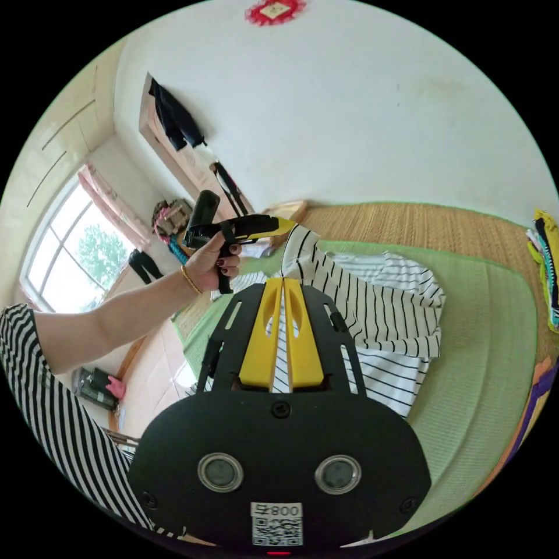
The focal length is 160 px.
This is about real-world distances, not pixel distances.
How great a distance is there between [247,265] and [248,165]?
711mm

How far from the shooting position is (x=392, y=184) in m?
0.55

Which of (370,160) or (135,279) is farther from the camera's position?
(135,279)

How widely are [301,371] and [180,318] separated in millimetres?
1046

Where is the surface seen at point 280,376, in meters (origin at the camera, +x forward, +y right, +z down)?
(0.400, -0.007, 0.246)

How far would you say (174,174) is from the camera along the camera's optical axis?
1602 millimetres

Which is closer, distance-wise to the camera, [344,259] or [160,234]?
[344,259]

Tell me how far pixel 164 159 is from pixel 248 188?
157.6 centimetres

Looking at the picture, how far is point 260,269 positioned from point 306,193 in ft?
1.80

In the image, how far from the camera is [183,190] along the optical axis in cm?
180.7

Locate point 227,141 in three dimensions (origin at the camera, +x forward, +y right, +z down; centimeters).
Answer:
(82.0, -37.0, -96.0)

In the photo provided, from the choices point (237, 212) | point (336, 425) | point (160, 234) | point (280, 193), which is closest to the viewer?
point (336, 425)

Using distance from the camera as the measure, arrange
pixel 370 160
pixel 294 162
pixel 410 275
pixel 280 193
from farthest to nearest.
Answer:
pixel 280 193
pixel 294 162
pixel 370 160
pixel 410 275

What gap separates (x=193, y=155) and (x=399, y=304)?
2005mm

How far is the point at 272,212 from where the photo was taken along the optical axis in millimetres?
1054

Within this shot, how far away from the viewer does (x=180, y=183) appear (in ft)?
5.59

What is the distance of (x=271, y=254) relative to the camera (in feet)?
2.75

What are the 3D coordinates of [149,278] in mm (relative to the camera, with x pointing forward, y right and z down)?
(2599, -2611, -124)

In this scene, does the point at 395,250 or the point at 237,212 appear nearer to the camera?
the point at 395,250

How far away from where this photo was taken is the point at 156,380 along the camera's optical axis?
5.388ft

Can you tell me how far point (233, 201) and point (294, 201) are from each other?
635mm

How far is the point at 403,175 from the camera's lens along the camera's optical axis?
486 millimetres

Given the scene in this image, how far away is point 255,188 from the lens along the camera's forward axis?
110.8 cm
